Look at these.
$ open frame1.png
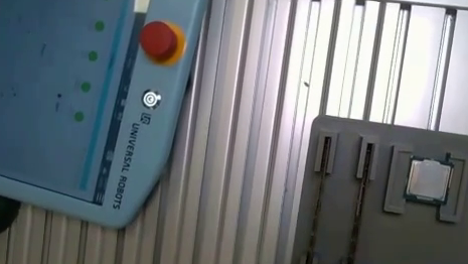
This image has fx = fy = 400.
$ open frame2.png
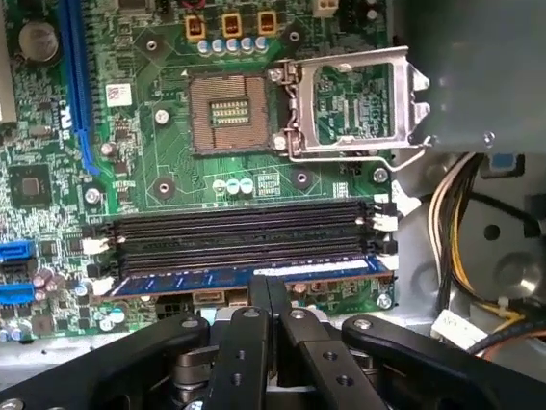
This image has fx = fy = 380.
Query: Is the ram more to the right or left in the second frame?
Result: Left.
